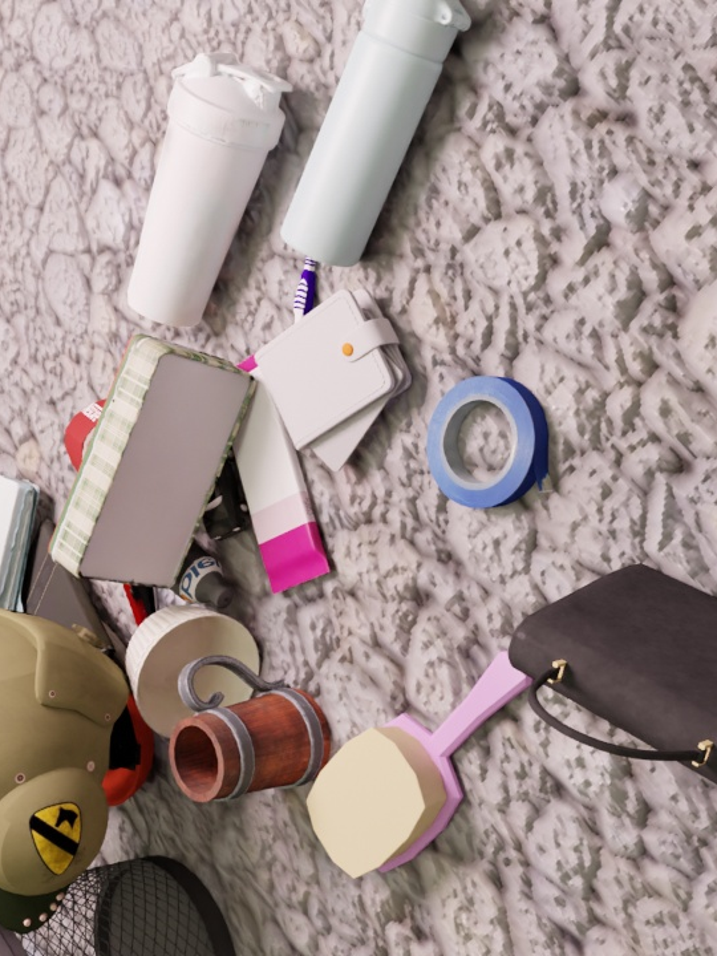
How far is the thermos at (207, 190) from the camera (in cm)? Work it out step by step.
Edges: (231, 55), (174, 327)
Physical span across the view ~ 23.3 cm
Apparent span = sqrt((231 - 174)**2 + (327 - 55)**2) = 278 px
Focal length ~ 1220 px
Distance = focal length * physical span / apparent span = 1220 * 23.3 / 278 = 102.3 cm
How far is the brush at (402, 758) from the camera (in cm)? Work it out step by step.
Edges: (326, 852), (520, 671)
Physical span across the view ~ 19.5 cm
Apparent span = sqrt((520 - 326)**2 + (852 - 671)**2) = 265 px
Distance = focal length * physical span / apparent span = 1220 * 19.5 / 265 = 89.8 cm
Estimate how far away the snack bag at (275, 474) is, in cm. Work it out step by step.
Edges: (254, 383), (310, 581)
Physical span across the view ~ 17.2 cm
Apparent span = sqrt((310 - 254)**2 + (581 - 383)**2) = 206 px
Distance = focal length * physical span / apparent span = 1220 * 17.2 / 206 = 101.9 cm
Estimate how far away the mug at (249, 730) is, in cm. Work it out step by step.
Edges: (169, 738), (331, 738)
Physical span across the view ~ 13.1 cm
Apparent span = 331 - 169 = 162 px
Distance = focal length * physical span / apparent span = 1220 * 13.1 / 162 = 98.7 cm
